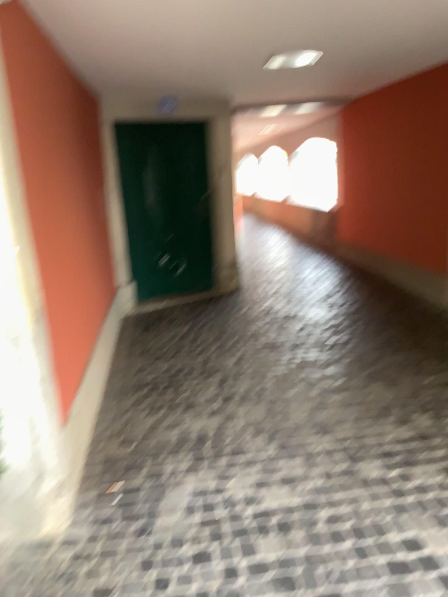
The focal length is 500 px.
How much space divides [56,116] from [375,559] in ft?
8.64

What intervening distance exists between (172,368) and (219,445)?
1133 millimetres

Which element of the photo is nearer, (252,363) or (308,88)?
(252,363)

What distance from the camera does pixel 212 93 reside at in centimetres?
448

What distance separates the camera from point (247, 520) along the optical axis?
6.85 feet

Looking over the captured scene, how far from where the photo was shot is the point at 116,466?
8.24 ft

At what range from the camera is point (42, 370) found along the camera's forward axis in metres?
1.98

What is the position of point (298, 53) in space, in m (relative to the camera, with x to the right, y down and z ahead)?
(0.51, -1.68, 3.44)

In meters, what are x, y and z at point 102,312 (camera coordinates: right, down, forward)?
(-1.04, 0.13, 4.23)

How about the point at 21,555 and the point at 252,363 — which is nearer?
the point at 21,555

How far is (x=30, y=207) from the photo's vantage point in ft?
6.62

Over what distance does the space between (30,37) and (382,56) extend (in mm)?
2500

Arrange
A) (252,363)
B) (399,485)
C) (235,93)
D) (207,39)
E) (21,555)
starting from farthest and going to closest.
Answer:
(235,93) → (252,363) → (207,39) → (399,485) → (21,555)

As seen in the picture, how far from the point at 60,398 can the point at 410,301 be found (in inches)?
144

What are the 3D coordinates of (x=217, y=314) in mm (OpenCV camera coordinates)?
(-77, 177, 4879)

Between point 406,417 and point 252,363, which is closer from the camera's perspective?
point 406,417

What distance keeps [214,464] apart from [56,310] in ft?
3.54

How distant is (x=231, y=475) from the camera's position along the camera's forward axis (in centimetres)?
238

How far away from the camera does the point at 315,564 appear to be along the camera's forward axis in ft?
6.03

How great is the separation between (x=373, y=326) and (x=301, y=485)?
226cm

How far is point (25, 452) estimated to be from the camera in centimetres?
198

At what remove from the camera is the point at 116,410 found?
3102 millimetres

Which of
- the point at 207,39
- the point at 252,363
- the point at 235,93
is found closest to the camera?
the point at 207,39
